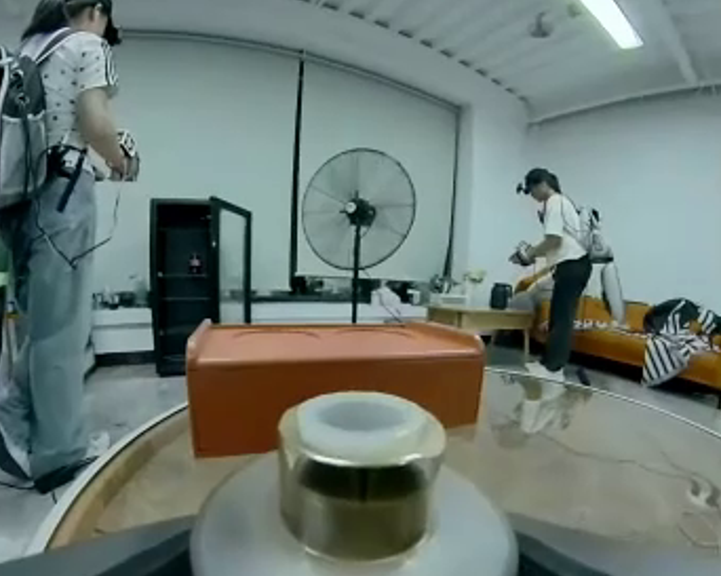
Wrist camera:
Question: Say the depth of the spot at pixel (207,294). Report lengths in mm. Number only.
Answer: 1902

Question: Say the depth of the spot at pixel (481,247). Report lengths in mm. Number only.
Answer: 3390

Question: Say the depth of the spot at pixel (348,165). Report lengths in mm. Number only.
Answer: 2092

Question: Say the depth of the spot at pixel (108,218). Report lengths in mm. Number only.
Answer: 1995

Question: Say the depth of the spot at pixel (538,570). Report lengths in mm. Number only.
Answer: 59

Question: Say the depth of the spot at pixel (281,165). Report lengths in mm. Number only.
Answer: 2599

